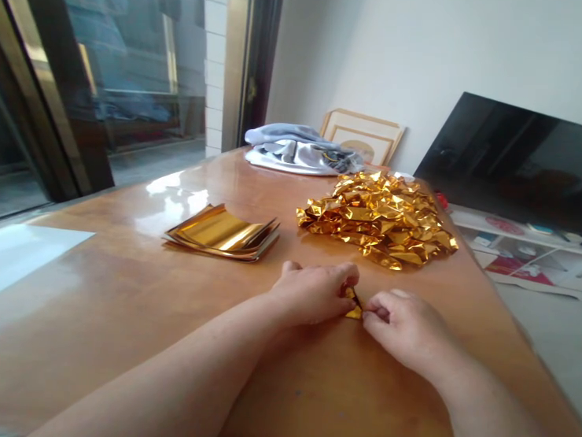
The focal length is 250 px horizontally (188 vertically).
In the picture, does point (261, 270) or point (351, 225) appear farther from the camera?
point (351, 225)

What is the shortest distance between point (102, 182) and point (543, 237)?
2120mm

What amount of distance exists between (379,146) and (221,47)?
3.226 feet

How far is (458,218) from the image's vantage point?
1.433m

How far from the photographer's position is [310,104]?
1486 millimetres

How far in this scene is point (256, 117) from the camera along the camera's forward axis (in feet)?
4.479

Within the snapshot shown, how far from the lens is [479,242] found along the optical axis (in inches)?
54.45

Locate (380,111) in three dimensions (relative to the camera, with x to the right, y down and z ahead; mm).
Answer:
(533, -841, 1394)

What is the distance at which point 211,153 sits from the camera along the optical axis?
1.621 meters

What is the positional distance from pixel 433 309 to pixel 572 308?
247.2 cm

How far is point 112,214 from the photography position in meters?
0.529

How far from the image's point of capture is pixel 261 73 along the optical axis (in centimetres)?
121.5

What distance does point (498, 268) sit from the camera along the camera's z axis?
1484 mm

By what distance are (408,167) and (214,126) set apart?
3.751 ft

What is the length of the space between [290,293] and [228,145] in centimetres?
143.5

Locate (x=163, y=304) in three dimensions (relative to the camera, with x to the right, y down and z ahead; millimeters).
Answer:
(-143, 136, 343)

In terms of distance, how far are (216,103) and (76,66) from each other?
2.884 ft

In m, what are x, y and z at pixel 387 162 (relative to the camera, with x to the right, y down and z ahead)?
(0.617, -0.472, 1.495)

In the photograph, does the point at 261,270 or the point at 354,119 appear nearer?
the point at 261,270

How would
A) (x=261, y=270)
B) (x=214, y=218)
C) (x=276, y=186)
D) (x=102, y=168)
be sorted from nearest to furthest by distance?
(x=261, y=270) → (x=214, y=218) → (x=102, y=168) → (x=276, y=186)

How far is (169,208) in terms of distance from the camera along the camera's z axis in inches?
107.39

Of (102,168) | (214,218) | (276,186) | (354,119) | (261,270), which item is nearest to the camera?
(261,270)
